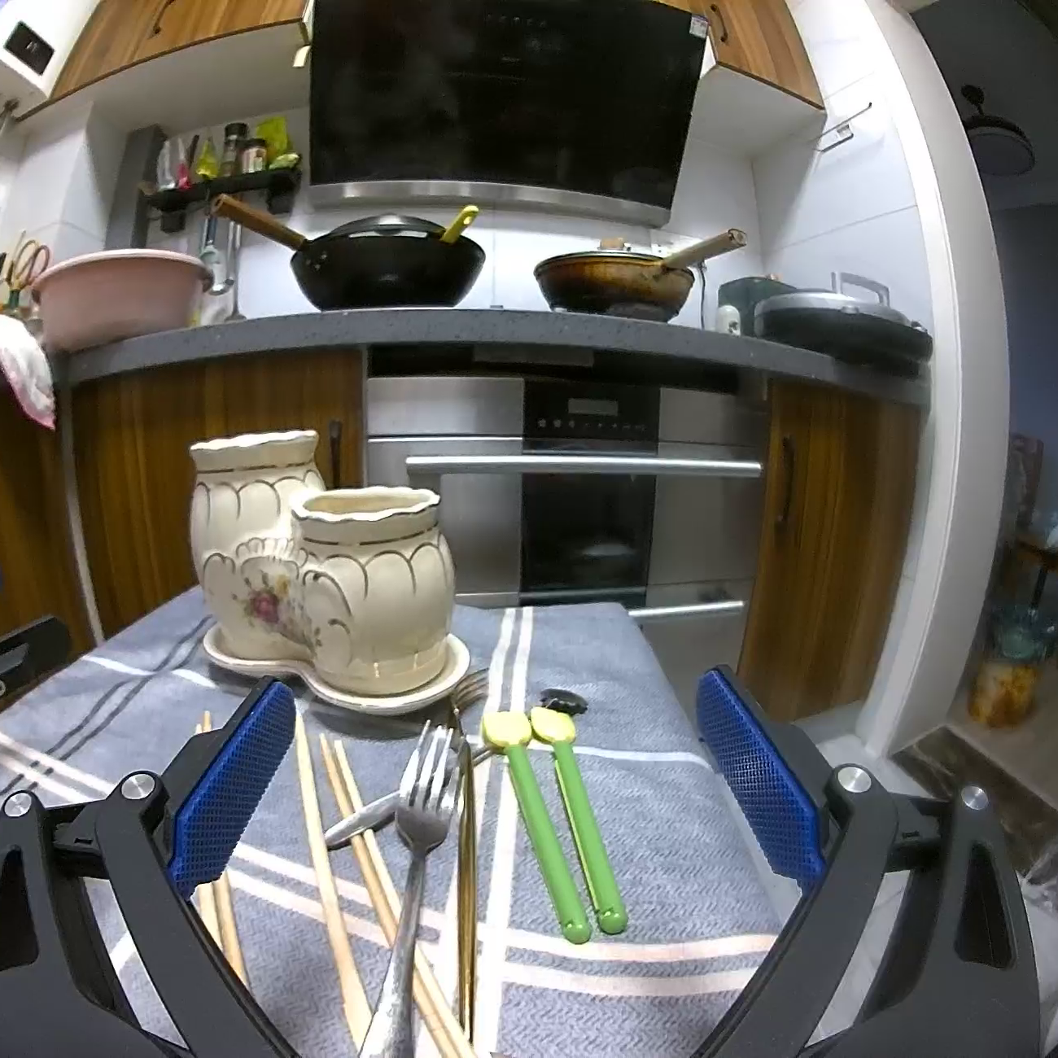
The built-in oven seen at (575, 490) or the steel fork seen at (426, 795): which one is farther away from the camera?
the built-in oven
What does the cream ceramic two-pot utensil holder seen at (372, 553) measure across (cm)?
7.8cm
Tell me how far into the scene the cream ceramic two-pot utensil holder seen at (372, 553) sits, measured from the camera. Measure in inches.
9.1in
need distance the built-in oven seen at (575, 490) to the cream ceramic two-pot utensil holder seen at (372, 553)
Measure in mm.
465mm
